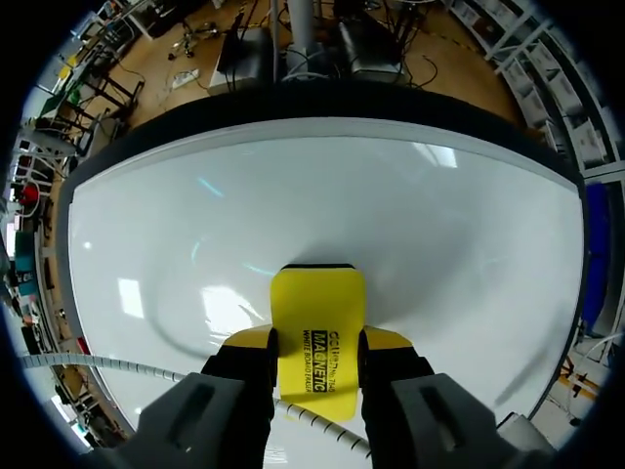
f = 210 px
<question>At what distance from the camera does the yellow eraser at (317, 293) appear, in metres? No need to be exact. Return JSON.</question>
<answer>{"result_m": 0.09}</answer>
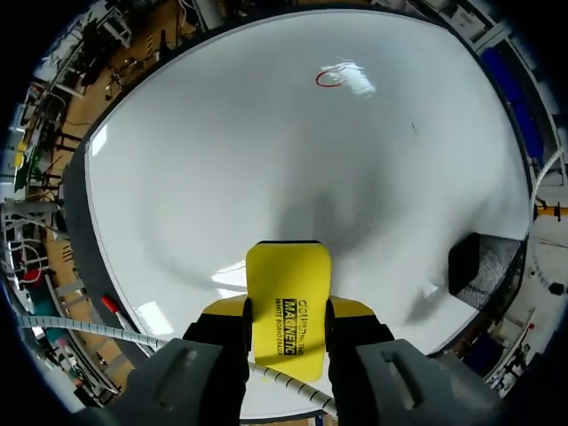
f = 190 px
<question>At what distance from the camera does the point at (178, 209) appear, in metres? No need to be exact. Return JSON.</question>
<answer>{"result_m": 0.17}</answer>
